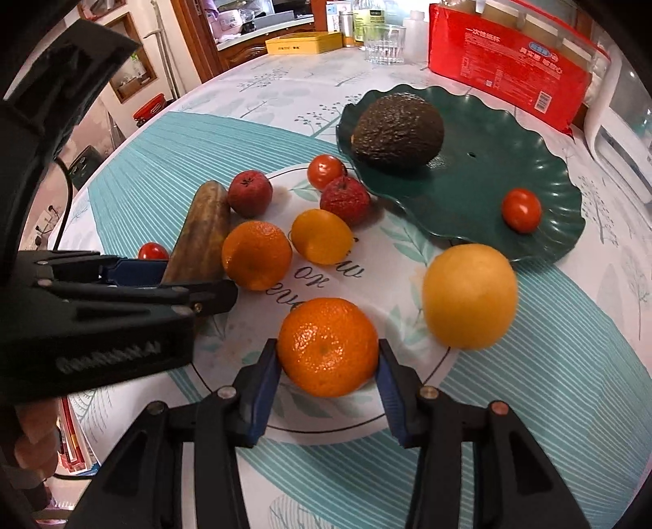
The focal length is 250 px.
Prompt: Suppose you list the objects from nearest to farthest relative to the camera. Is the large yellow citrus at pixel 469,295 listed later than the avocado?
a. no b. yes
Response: a

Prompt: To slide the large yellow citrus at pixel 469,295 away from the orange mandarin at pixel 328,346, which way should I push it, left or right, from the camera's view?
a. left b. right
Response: b

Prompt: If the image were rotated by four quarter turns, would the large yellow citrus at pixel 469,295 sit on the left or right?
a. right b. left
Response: a

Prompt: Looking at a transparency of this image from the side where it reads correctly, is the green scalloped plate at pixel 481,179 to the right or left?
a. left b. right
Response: b

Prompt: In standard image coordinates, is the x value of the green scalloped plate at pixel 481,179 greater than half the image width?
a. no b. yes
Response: b

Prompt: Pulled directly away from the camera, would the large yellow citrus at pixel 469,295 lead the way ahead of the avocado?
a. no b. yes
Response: a

